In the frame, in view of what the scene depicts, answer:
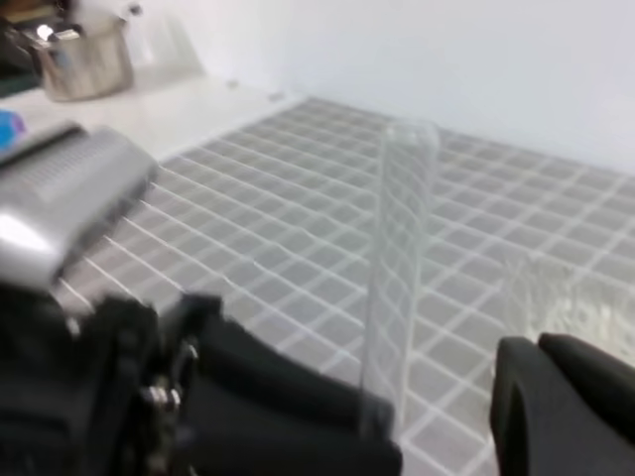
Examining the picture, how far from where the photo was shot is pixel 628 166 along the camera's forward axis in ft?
2.395

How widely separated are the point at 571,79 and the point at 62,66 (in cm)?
94.7

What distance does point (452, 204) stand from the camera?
2.337 ft

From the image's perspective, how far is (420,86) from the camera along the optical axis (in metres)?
0.909

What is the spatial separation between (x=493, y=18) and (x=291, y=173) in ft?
1.068

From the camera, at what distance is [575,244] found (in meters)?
0.619

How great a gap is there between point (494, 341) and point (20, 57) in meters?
1.285

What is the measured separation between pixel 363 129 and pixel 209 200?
295 millimetres

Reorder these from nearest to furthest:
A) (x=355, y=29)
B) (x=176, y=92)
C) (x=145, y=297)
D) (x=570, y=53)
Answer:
(x=145, y=297) < (x=570, y=53) < (x=355, y=29) < (x=176, y=92)

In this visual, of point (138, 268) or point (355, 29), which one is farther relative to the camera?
point (355, 29)

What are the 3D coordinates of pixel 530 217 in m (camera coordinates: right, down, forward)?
(0.247, -0.042, 0.671)

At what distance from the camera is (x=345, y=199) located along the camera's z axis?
74.8cm

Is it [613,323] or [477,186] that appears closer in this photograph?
[613,323]

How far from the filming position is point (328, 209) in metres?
0.732

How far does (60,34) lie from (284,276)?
2.787 feet

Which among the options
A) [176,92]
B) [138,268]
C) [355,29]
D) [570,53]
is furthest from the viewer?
[176,92]

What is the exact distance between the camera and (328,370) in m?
0.497

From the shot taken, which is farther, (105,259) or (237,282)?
(105,259)

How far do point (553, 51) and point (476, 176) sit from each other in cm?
17.1

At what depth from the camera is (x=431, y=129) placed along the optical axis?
0.847 meters

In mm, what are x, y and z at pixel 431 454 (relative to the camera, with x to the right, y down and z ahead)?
(86, 137, 418)

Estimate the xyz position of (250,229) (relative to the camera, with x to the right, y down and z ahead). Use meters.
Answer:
(-0.066, -0.030, 0.709)

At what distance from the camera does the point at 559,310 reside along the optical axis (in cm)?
53.3
